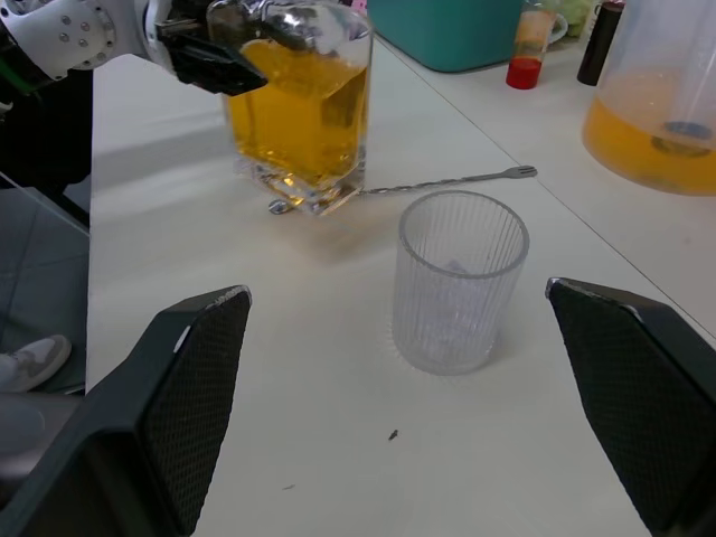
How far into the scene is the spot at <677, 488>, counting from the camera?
6.5 cm
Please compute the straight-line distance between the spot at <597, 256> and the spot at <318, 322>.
22.6 cm
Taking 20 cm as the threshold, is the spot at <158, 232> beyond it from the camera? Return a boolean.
True
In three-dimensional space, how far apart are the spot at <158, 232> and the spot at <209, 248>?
5.1 cm
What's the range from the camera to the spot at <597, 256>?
34.6 cm
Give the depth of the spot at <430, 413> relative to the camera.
26.0 cm
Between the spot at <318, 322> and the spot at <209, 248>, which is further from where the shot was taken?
The spot at <209, 248>
